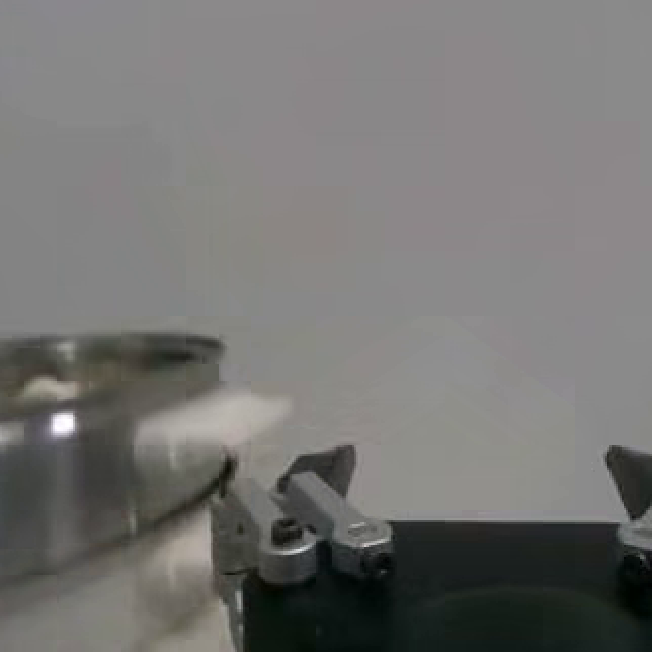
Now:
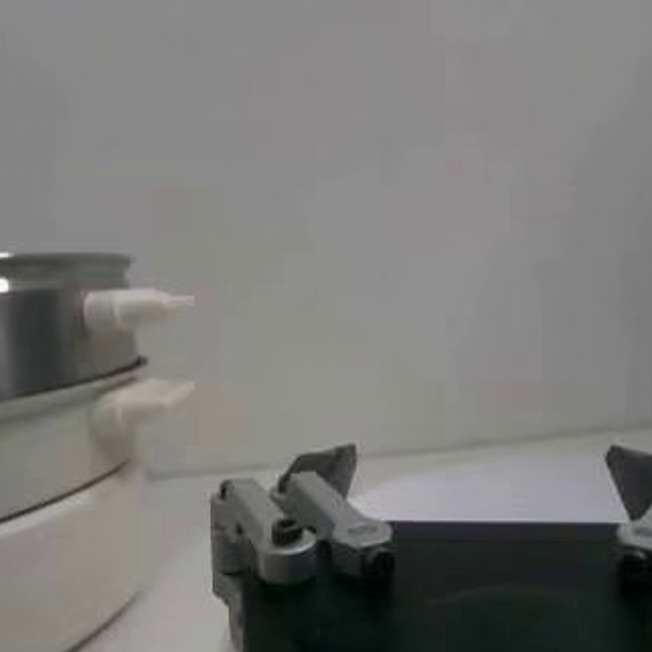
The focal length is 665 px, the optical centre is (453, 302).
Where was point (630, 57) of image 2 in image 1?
out of view
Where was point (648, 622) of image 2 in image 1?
on the gripper
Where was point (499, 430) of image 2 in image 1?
out of view
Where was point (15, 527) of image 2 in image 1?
out of view
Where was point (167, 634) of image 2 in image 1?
out of view
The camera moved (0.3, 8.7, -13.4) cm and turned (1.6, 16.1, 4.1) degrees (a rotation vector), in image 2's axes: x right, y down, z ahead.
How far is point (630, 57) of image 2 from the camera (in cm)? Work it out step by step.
Match in image 1: out of view, so can't triangulate
Depth ≈ 70.3 cm
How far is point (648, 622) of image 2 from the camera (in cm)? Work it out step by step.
Match in image 1: it moves with the camera, so can't triangulate
Depth ≈ 12.8 cm
